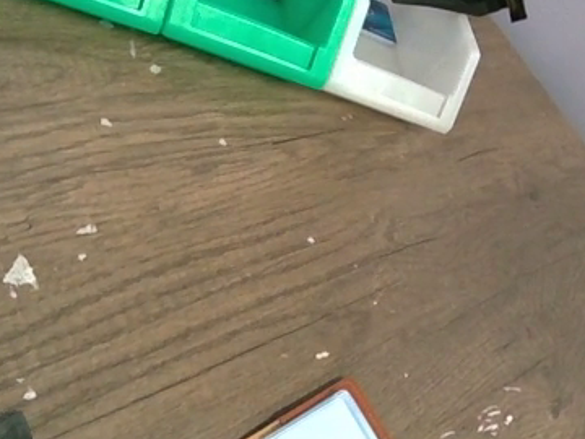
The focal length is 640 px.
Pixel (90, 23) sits 0.41 meters from the camera.
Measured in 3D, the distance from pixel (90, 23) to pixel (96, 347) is 0.22 meters.
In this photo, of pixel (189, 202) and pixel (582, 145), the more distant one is pixel (582, 145).
